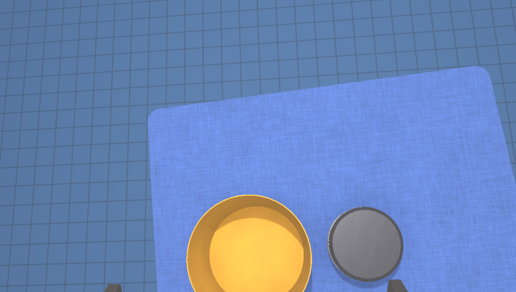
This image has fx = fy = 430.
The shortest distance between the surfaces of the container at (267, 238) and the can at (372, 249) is 2.6 cm.
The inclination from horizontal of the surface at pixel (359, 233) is 0 degrees.
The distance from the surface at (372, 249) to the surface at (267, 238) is 12.7 cm.
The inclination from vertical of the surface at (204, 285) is 4 degrees.
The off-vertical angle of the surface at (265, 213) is 90 degrees.
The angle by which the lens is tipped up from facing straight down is 13 degrees.
